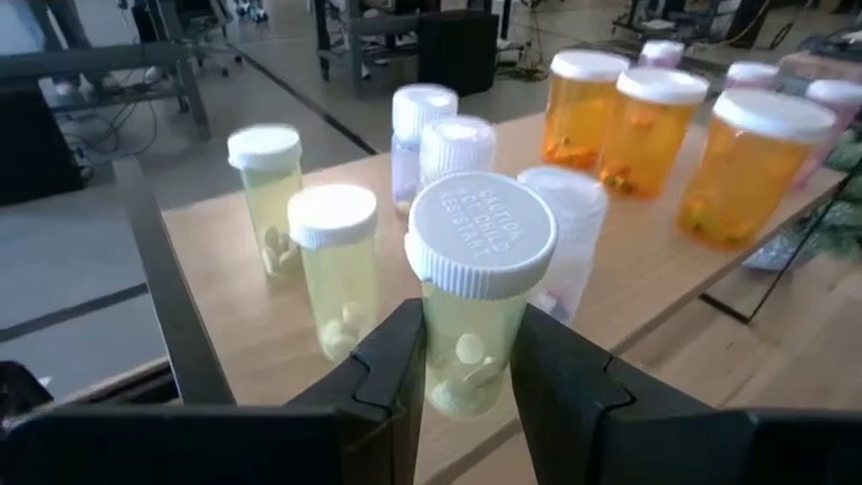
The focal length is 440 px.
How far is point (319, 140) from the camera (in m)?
2.617
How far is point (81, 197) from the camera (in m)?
2.132
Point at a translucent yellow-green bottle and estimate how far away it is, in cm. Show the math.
Position in the image: (330, 209)
Endpoints: (304, 273), (374, 272)
Size in pixels = √((374 - 304)² + (273 - 272)²) = 70 px
Actual size ≈ 2.2 cm
Distance from the camera = focal length × actual size / size in pixels = 440 × 2.2 / 70 = 13.8 cm
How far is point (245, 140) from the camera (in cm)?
16.7
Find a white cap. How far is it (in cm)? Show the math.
Position in the image: (480, 240)
Endpoints: (410, 218), (551, 253)
Size in pixels = √((551 - 410)² + (253 - 218)²) = 145 px
Actual size ≈ 2.4 cm
Distance from the camera = focal length × actual size / size in pixels = 440 × 2.4 / 145 = 7.3 cm
